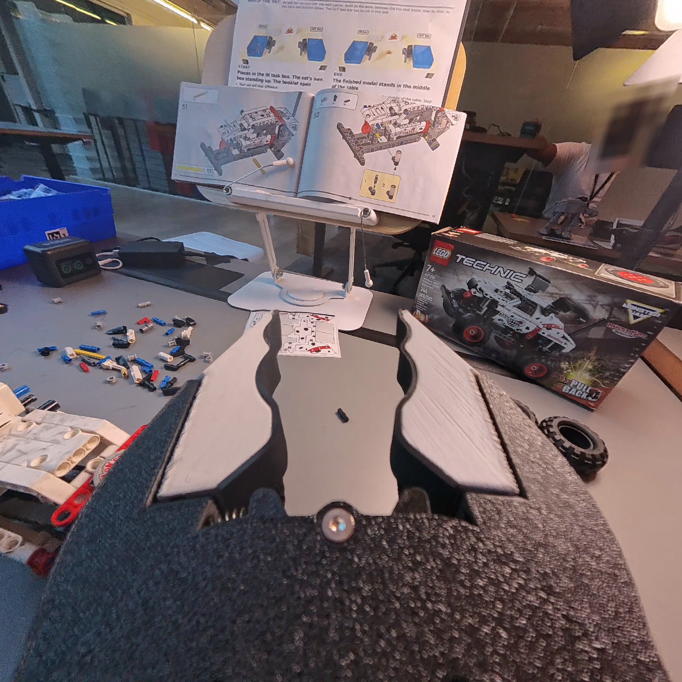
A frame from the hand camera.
camera-to-point (557,285) distance	12.6 in
point (150,259) depth estimate	21.6 in
distance camera to point (553,57)	101.1 in
point (521,54) distance from lens	102.8 in
point (373,86) camera depth	13.7 in
